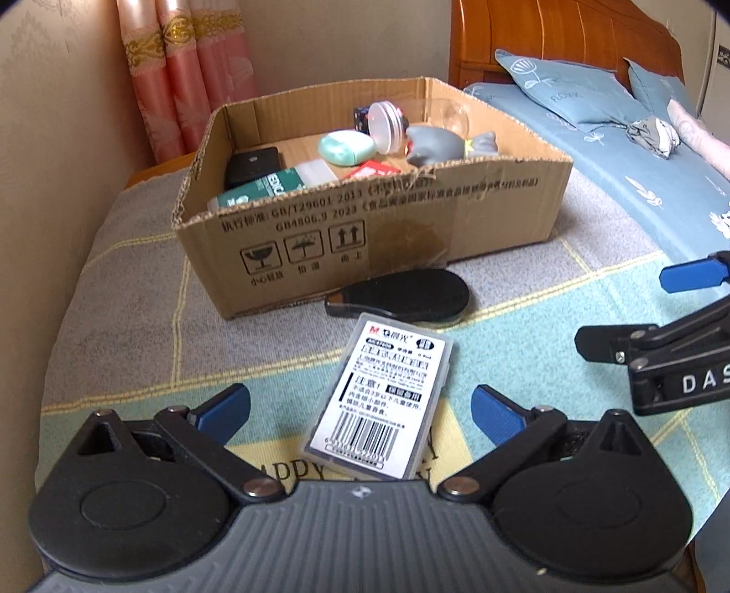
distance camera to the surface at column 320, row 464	14.6 cm
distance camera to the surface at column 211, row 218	14.9 cm
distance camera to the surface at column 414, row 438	14.8 cm
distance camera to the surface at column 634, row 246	24.4 cm
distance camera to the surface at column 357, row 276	21.0 cm
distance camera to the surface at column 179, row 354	19.4 cm
